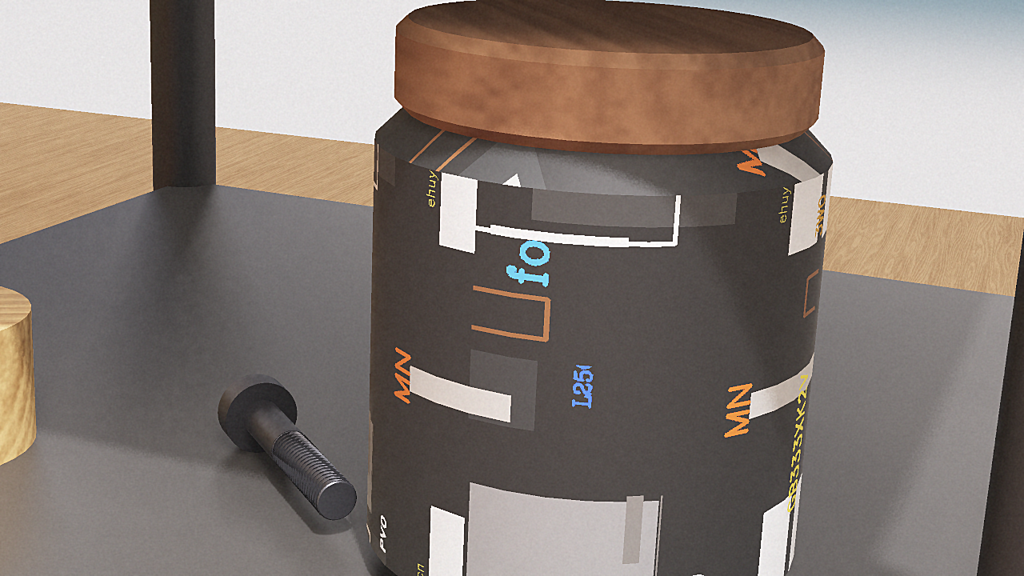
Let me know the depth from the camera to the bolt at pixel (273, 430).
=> About 32.1 cm
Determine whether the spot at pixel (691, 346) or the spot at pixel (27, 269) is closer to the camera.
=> The spot at pixel (691, 346)
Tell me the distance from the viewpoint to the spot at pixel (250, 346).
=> About 40.2 cm
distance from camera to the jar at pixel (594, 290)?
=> About 24.2 cm
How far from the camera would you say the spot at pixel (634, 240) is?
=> About 24.0 cm
